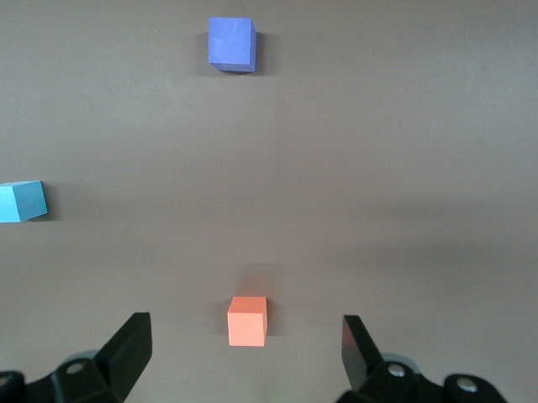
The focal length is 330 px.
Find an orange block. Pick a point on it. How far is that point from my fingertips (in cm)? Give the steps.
Where the fingertips would meet: at (249, 321), depth ~ 16.4 cm
Orange block: at (248, 321), depth ~ 54.8 cm
Forward = object depth - fingertip depth = 54.8 - 16.4 = 38.4 cm
Right of the fingertips ~ -2.8 cm
Down from the fingertips ~ 14.2 cm
Total distance = sqrt(forward**2 + right**2 + down**2) = sqrt(38.4**2 + (-2.8)**2 + 14.2**2) = 41.0 cm
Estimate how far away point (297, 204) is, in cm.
55.6
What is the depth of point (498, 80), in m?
0.493
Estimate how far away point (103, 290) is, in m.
0.615
